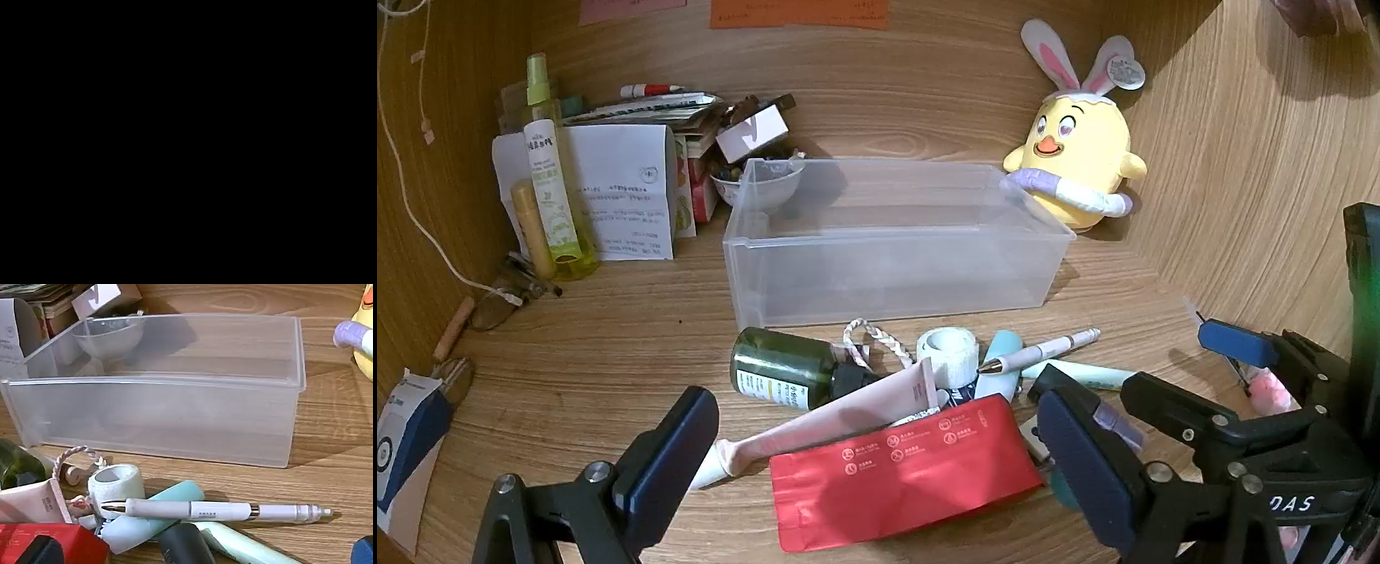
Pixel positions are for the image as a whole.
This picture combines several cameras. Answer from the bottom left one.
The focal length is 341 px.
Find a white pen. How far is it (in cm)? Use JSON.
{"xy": [225, 511], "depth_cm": 20.6}
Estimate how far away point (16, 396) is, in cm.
27.0
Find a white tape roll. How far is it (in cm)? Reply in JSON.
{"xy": [114, 483], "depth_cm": 21.7}
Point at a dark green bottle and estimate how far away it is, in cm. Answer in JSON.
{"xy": [11, 461], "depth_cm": 23.2}
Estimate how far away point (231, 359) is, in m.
0.377
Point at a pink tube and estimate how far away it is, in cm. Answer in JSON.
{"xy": [10, 505], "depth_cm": 20.6}
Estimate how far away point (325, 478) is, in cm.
25.0
